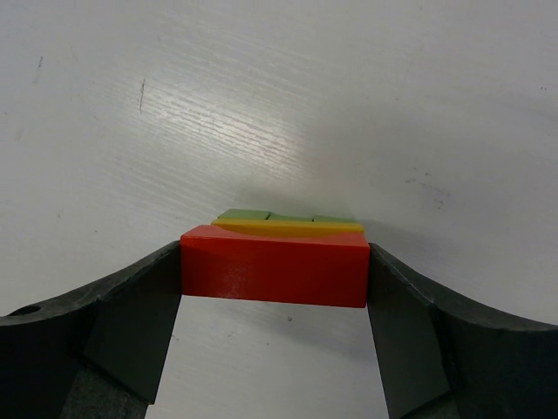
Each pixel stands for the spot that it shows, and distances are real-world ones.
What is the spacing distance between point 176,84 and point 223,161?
0.170 ft

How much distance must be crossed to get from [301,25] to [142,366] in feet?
0.581

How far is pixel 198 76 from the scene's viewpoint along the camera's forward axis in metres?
0.195

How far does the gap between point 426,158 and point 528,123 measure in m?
0.057

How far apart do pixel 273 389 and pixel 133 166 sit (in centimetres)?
16.8

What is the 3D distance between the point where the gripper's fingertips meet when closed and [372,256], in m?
0.042

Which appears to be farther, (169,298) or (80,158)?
(80,158)

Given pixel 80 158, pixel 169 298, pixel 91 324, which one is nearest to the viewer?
pixel 91 324

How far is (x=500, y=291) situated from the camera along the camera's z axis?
0.201 meters

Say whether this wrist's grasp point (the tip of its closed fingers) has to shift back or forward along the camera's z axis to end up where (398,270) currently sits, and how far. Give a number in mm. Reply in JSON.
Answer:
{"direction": "back", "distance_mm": 40}

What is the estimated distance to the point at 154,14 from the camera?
191mm

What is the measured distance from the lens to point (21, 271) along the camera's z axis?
0.223 metres

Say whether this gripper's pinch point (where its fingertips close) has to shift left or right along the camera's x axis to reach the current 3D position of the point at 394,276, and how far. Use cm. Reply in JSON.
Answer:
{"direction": "right", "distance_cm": 3.9}

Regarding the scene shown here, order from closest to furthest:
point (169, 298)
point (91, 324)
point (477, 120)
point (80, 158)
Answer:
1. point (91, 324)
2. point (169, 298)
3. point (477, 120)
4. point (80, 158)

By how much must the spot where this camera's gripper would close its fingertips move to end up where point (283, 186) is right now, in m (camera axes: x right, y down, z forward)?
(0.004, -0.031, 0.052)

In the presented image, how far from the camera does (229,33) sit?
7.47 inches

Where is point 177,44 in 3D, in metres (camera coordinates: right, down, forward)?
(-0.062, -0.092, 0.193)

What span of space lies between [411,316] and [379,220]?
112mm

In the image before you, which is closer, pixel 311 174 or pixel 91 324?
pixel 91 324

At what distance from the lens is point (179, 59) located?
0.194m

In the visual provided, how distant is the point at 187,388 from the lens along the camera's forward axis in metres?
0.228

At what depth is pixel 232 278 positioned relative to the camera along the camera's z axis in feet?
0.468

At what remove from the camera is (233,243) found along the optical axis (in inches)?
5.55

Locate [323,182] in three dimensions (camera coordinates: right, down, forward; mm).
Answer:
(21, -14, 199)

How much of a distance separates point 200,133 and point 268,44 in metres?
0.063

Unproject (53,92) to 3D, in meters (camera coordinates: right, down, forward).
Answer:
(-0.140, -0.068, 0.203)
